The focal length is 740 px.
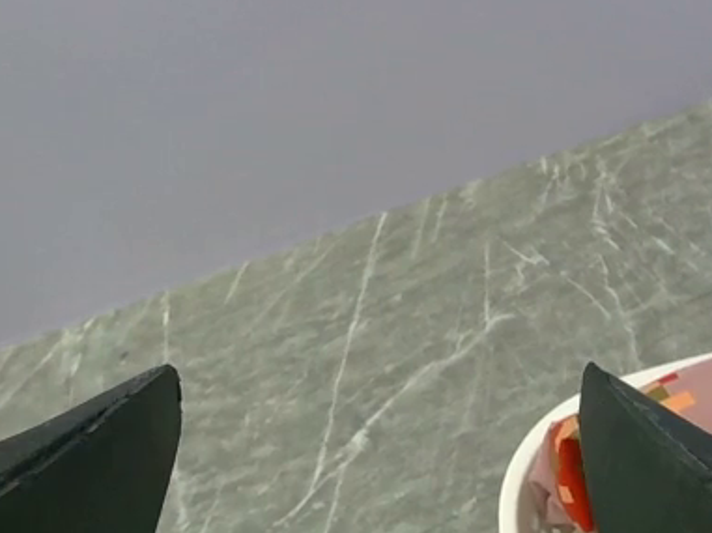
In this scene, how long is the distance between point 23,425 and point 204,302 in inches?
7.87

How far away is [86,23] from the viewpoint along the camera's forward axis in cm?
61.6

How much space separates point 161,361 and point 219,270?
0.122 metres

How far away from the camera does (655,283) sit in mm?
524

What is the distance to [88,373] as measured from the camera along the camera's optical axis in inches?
28.20

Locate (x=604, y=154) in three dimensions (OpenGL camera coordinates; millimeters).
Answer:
(227, 102, -662)

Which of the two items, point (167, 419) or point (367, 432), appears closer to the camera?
point (167, 419)

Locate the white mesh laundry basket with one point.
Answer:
(520,505)

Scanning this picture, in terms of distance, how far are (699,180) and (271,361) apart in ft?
1.262

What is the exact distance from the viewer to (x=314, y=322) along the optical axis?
25.24 inches

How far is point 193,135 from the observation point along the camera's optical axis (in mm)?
679

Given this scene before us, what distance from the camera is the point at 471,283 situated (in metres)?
0.601

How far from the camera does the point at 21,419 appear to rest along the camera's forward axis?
70.3 cm

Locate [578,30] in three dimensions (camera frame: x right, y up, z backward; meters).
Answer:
(0.191, 0.202, -0.628)

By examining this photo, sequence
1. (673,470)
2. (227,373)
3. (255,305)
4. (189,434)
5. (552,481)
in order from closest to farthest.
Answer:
(673,470) → (552,481) → (189,434) → (227,373) → (255,305)

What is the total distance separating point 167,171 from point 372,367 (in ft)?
0.926

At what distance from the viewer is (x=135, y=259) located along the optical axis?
0.758m

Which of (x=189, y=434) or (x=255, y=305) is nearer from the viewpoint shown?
(x=189, y=434)
